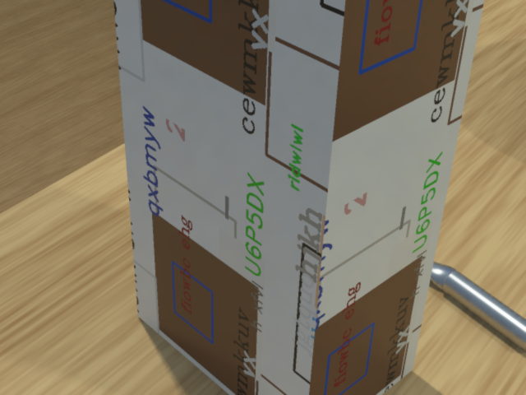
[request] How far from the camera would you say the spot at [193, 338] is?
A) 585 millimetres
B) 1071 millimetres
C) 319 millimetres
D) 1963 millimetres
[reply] C
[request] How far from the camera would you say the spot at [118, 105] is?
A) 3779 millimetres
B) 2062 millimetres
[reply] B
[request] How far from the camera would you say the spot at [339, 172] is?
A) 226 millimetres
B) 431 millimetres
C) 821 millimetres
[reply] A
